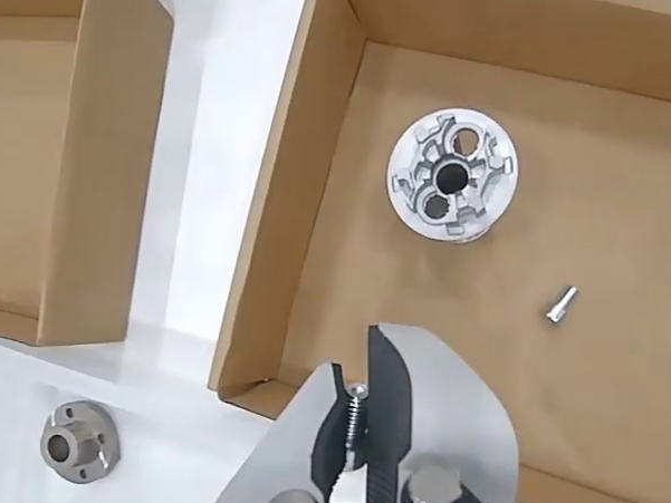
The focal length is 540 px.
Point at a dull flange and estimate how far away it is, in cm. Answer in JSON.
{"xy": [78, 445], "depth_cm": 34.2}
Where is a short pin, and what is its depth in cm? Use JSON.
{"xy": [559, 303], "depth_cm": 28.7}
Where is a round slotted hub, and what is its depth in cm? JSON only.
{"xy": [452, 180], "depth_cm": 25.0}
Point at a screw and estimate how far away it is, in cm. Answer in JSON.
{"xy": [354, 418], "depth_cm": 11.6}
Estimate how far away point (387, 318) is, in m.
0.315
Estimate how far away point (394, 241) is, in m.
0.313
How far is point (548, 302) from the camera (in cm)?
29.4
